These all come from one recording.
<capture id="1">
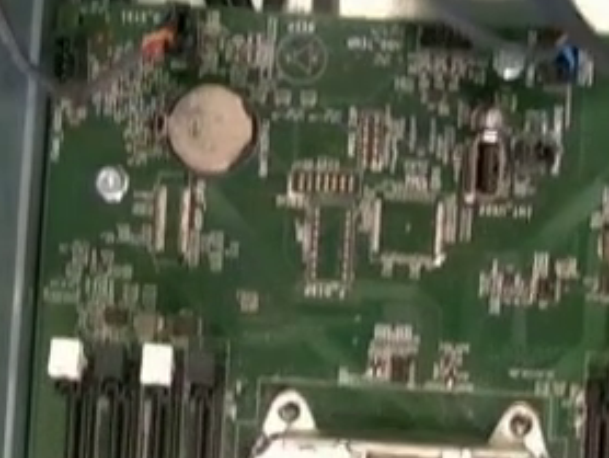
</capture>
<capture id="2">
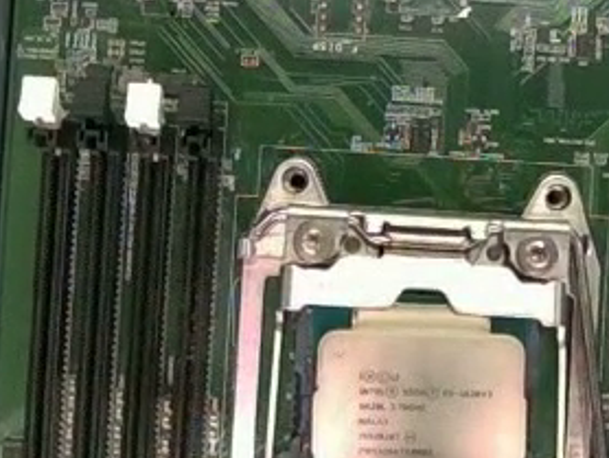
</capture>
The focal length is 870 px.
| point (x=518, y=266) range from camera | 18 cm |
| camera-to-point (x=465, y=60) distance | 18 cm |
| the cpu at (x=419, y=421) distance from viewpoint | 18 cm |
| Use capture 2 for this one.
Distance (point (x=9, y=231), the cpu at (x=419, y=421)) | 9 cm |
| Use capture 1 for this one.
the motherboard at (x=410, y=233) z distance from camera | 21 cm |
